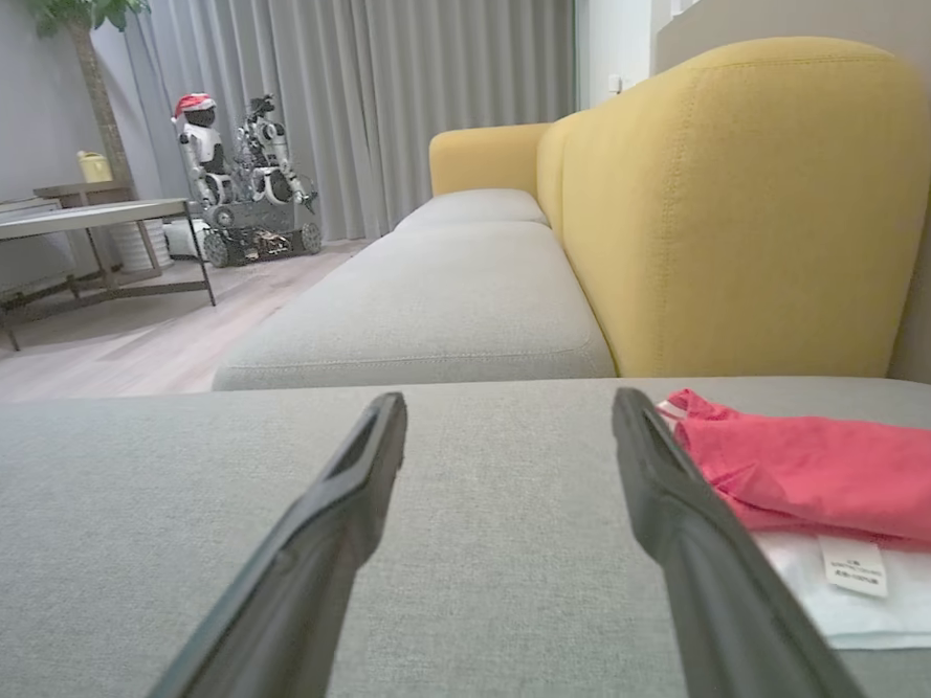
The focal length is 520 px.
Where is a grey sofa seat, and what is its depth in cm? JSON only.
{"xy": [439, 305], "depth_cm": 76.9}
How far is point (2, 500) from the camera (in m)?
0.35
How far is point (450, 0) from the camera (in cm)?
330.2
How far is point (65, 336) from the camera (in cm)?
201.7
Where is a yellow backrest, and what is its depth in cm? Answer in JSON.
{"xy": [754, 208], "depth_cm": 53.5}
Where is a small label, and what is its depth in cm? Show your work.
Position in the image: (852, 565)
Opposite edges: (823, 562), (886, 572)
Size in the image = √((886 − 823)² + (572 − 562)²) = 64 px
Physical size ≈ 2.8 cm
Depth = focal length × physical size / size in the image = 520 × 2.8 / 64 = 22.8 cm
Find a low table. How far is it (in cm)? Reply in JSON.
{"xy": [82, 216], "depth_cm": 187.9}
